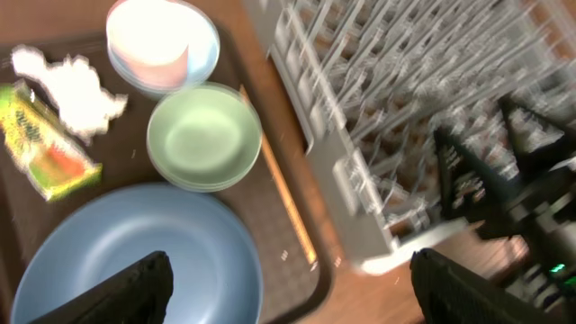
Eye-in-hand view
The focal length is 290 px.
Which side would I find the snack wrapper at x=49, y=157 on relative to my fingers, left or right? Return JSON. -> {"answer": "left"}
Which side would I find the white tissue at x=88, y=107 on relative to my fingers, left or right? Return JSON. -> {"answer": "left"}
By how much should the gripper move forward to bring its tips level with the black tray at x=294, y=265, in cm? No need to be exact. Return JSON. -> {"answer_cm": 19}
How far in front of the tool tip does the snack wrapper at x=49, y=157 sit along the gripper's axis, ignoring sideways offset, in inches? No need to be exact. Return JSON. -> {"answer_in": 8}
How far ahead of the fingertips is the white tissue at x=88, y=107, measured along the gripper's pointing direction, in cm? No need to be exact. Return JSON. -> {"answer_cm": 24}
